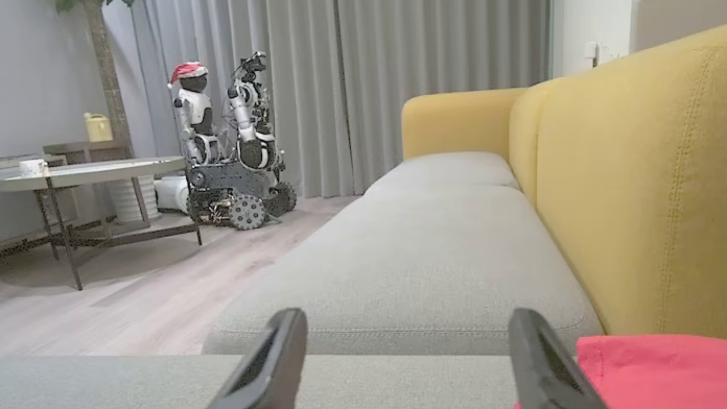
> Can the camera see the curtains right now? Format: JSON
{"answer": true}
